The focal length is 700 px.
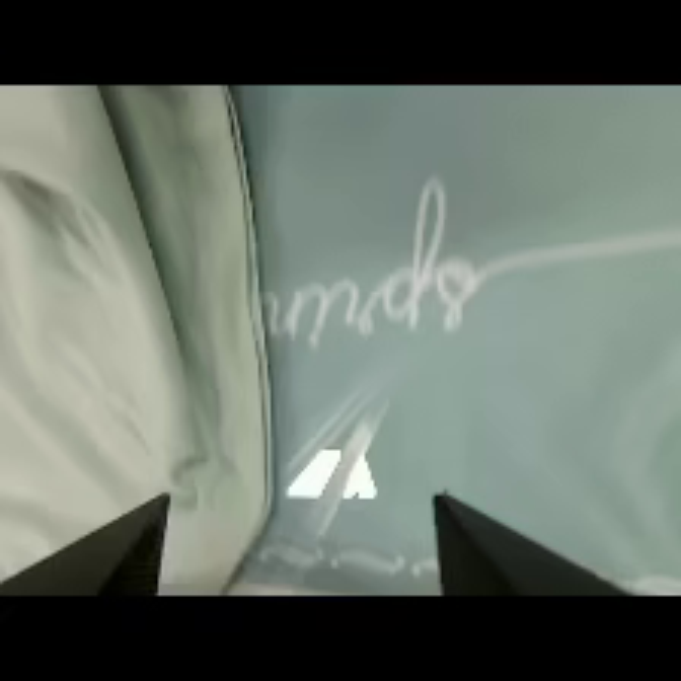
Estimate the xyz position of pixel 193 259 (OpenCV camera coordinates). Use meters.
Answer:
(-0.037, -0.043, 0.254)

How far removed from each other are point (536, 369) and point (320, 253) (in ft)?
0.255

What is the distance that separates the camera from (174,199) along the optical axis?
0.245 metres

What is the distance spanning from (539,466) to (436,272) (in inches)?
2.88

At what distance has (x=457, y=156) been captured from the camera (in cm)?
19.4

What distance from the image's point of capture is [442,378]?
230 mm

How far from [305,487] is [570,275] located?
0.448 feet

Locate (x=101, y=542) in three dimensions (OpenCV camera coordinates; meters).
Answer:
(-0.043, 0.037, 0.156)

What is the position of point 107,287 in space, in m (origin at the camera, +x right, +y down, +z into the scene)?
(-0.075, -0.036, 0.277)

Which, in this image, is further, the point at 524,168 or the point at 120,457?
the point at 120,457

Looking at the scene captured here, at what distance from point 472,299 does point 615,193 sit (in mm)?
49

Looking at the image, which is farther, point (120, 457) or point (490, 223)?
point (120, 457)

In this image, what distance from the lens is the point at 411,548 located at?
27.2 cm

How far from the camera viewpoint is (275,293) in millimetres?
246

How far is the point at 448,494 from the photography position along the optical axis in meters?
0.251

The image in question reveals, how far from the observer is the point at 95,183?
0.252m

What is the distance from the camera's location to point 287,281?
24.1cm

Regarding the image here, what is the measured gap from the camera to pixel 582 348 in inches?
8.00

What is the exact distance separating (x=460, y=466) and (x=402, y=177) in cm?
10.1

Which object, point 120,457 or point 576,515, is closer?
point 576,515

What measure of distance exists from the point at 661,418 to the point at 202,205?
0.525ft
